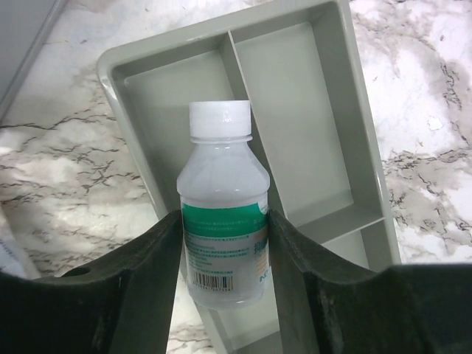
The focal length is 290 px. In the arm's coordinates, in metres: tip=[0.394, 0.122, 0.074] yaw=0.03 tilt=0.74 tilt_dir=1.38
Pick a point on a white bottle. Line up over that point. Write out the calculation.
White bottle: pixel (223, 182)
Spot straight below the gripper: (226, 216)
Gap right in the picture ~ -0.004 m
Gap up in the picture ~ 0.021 m
Picture right, in the arm's axes = (cos(yaw), sin(yaw)) = (cos(0.03), sin(0.03)) = (1.000, 0.030)
Picture up, in the arm's axes = (-sin(yaw), cos(yaw)) = (-0.030, 1.000)
Move = gap right * picture right + gap up * picture up = -0.004 * (1.000, 0.030) + 0.021 * (-0.030, 1.000) = (-0.005, 0.021) m
Goal = tip + move = (0.394, 0.122) + (-0.005, 0.021) = (0.389, 0.143) m
Length of the move = sqrt((-0.005)**2 + 0.021**2) = 0.022 m
Lined up already (within 0.02 m)? 0.022 >= 0.02, so no
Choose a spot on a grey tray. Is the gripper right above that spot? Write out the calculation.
Grey tray: pixel (285, 55)
Spot straight below the gripper: (226, 216)
Gap right in the picture ~ 0.051 m
Gap up in the picture ~ 0.095 m
Picture right, in the arm's axes = (cos(yaw), sin(yaw)) = (cos(0.03), sin(0.03)) = (1.000, 0.030)
Picture up, in the arm's axes = (-sin(yaw), cos(yaw)) = (-0.030, 1.000)
Move = gap right * picture right + gap up * picture up = 0.051 * (1.000, 0.030) + 0.095 * (-0.030, 1.000) = (0.048, 0.097) m
Goal = tip + move = (0.394, 0.122) + (0.048, 0.097) = (0.442, 0.219) m
Length of the move = sqrt(0.048**2 + 0.097**2) = 0.108 m
Lined up (within 0.02 m)? 0.108 >= 0.02, so no
